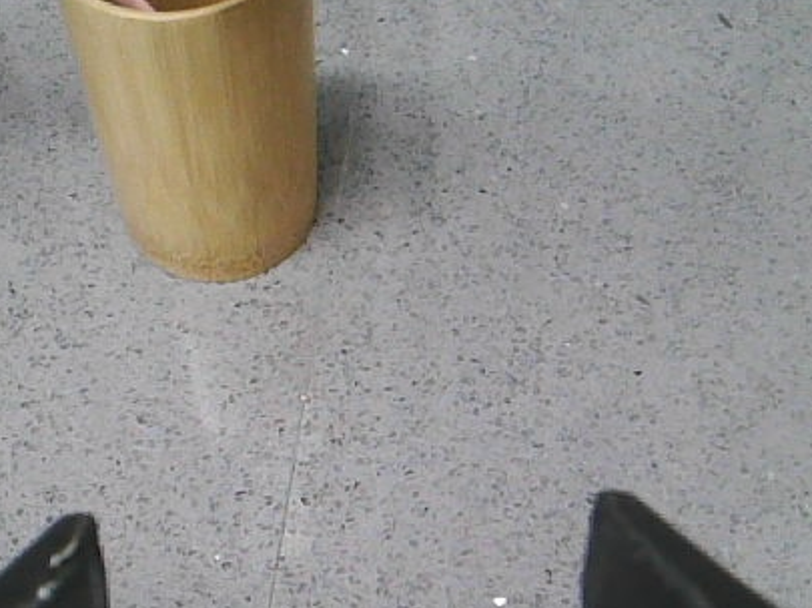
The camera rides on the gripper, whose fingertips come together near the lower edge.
I'd like to know the vertical offset, gripper frame, from my fingers' line to the bamboo cup. Use a full sentence. The tool-frame vertical offset from the gripper line to the bamboo cup comes out to 2.9 cm up.
To get my fingers lined up with the bamboo cup, which way and how far do I move sideways? Use a full sentence. The side offset from the fingertips to the bamboo cup works out to 4.6 cm left.
Does the TCP fall short of the bamboo cup after 50 cm along its heading? No.
